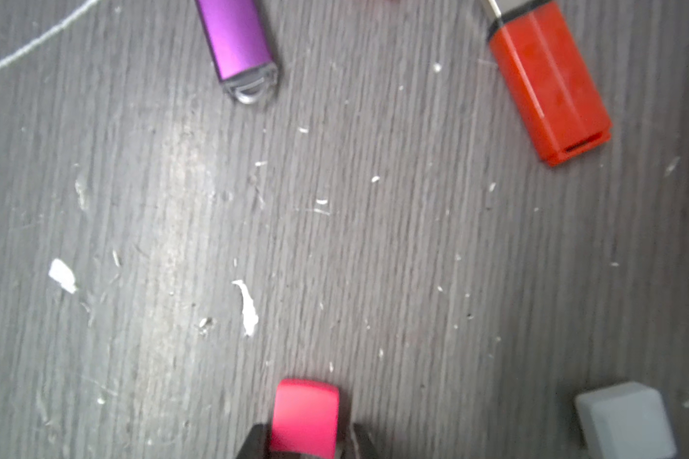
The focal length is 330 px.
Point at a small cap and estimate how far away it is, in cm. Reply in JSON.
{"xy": [304, 409], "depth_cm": 8.8}
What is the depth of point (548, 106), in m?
0.09
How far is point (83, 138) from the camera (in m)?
0.10
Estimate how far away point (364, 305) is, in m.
0.10
